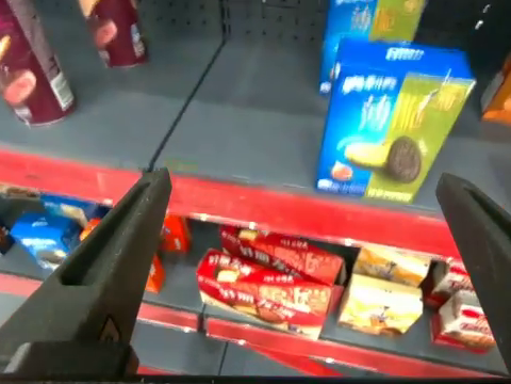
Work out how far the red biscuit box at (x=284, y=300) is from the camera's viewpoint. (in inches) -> 22.9 in.
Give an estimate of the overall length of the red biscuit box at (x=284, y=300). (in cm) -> 22.9 cm.
